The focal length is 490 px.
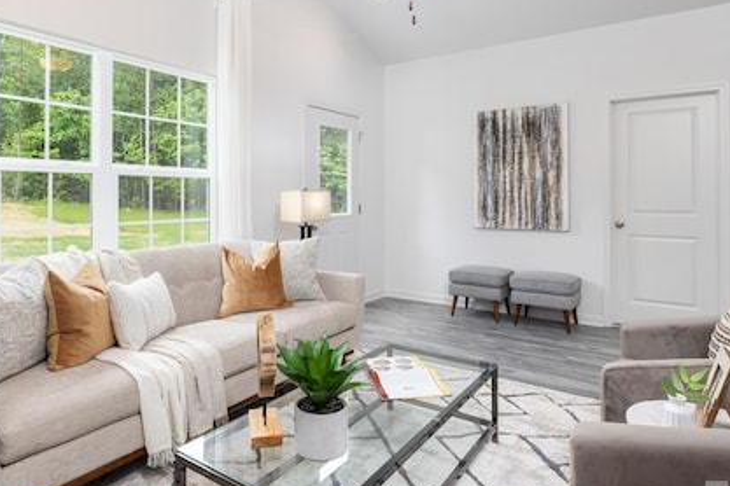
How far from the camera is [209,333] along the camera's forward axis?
253 cm

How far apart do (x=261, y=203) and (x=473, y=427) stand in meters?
2.48

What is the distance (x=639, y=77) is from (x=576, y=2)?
2.81 feet

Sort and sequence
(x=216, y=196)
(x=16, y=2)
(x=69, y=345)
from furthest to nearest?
(x=216, y=196) → (x=16, y=2) → (x=69, y=345)

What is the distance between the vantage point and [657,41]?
4.31 metres

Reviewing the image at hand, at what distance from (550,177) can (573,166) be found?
22 cm

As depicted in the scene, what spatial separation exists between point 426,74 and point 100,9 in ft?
11.4

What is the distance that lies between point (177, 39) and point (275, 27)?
3.51 ft

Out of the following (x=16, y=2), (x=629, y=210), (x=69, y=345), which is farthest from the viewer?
(x=629, y=210)

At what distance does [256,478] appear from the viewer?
1.43 m

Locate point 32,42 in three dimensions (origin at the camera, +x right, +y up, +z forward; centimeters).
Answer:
(-190, 115, 260)

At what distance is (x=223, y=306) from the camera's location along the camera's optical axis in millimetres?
2936

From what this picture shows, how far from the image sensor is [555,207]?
15.7ft

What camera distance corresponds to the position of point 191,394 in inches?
85.8

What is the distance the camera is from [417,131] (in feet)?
18.2

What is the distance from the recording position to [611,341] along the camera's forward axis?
13.8 ft

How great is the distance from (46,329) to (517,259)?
4.18 m

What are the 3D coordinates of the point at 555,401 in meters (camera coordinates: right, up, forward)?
(1.05, -0.87, 2.93)

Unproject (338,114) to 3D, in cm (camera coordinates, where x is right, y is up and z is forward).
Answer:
(-28, 133, 500)

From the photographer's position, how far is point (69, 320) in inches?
79.5

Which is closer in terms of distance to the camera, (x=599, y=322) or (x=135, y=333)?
(x=135, y=333)

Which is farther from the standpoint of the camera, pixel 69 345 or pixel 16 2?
pixel 16 2

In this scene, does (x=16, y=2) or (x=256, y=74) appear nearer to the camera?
(x=16, y=2)
